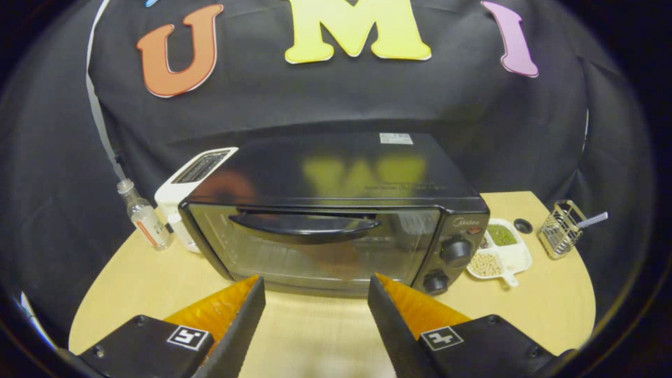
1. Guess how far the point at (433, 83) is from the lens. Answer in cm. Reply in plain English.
From the viewpoint of this photo, the point at (433, 83) is 45.9 centimeters away.
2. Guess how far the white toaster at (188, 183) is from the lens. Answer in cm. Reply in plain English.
From the viewpoint of this photo, the white toaster at (188, 183) is 32.6 centimeters away.
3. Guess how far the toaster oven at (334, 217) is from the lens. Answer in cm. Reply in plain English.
From the viewpoint of this photo, the toaster oven at (334, 217) is 19.2 centimeters away.
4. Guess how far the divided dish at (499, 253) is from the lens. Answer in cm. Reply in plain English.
From the viewpoint of this photo, the divided dish at (499, 253) is 32.0 centimeters away.
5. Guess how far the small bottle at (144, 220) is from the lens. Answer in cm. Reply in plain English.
From the viewpoint of this photo, the small bottle at (144, 220) is 33.7 centimeters away.
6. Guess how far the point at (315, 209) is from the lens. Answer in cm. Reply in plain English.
From the viewpoint of this photo, the point at (315, 209) is 19.5 centimeters away.
